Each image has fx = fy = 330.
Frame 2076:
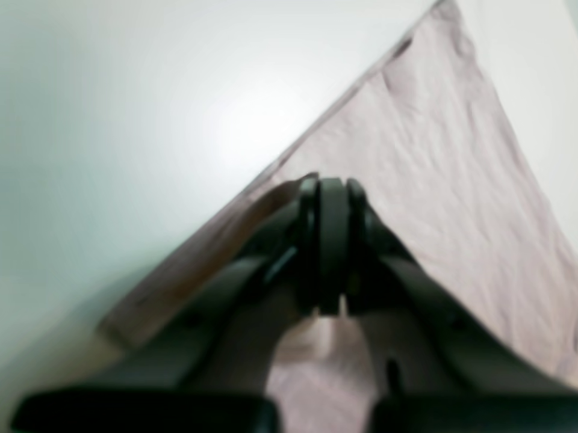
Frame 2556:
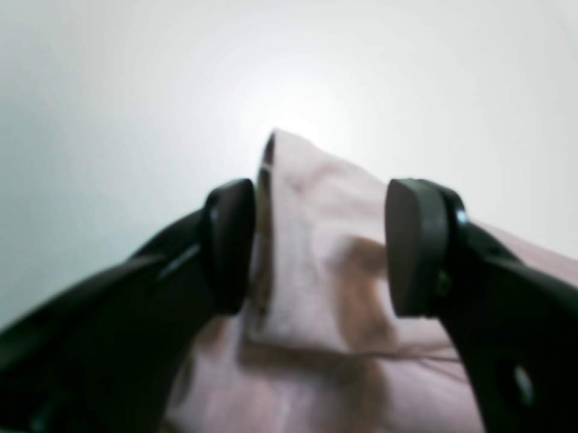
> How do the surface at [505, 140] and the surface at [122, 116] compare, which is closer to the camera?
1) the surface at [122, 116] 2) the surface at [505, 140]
1) the surface at [122, 116]
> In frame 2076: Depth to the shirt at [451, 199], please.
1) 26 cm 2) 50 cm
1) 26 cm
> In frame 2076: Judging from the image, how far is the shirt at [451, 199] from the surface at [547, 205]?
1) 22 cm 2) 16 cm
2) 16 cm
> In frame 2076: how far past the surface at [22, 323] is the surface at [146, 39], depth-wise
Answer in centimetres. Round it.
3 cm
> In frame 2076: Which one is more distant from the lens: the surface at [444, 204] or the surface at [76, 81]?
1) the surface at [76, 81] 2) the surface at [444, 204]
2) the surface at [444, 204]
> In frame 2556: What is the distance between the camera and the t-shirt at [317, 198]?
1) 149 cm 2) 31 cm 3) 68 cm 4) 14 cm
4) 14 cm
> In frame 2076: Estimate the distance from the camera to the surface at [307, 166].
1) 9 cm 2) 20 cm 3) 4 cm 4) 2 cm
2) 20 cm
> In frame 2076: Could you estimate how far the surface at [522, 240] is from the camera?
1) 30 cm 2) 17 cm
1) 30 cm
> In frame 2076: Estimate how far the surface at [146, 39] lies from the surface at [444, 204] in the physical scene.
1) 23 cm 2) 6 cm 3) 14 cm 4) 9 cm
1) 23 cm
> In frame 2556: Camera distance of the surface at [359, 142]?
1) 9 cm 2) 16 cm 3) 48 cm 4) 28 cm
2) 16 cm
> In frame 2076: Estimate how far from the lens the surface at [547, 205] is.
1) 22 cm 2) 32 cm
2) 32 cm
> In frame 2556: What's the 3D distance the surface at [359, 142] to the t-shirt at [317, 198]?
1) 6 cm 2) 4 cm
2) 4 cm
